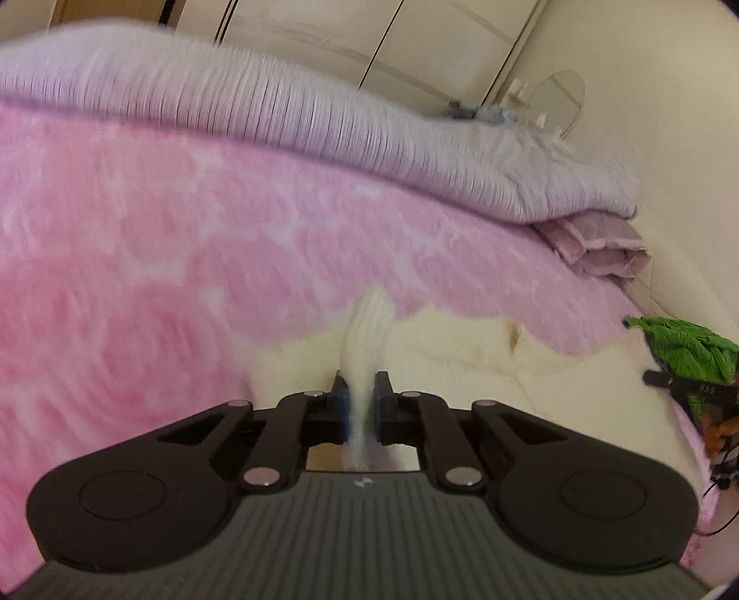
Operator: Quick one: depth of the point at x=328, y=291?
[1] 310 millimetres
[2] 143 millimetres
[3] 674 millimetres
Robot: [1]
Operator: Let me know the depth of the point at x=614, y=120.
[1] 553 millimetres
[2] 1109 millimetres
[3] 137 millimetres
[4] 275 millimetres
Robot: [2]
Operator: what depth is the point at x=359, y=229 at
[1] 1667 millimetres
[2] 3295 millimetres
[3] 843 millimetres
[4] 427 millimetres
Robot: [4]
